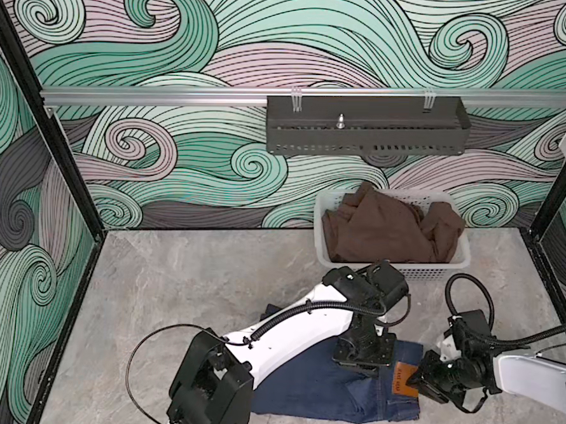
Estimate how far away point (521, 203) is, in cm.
124.3
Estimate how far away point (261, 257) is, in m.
1.192
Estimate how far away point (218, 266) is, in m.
1.175
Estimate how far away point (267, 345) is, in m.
0.559
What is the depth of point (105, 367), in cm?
98.0
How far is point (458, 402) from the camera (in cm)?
86.0
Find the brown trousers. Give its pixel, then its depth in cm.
(369, 224), 113.5 cm
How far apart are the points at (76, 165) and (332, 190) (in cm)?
63.6
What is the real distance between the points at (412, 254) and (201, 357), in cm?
69.7
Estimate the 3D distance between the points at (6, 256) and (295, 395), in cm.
62.9
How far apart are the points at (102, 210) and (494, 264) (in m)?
1.038
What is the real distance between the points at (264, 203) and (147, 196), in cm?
30.6
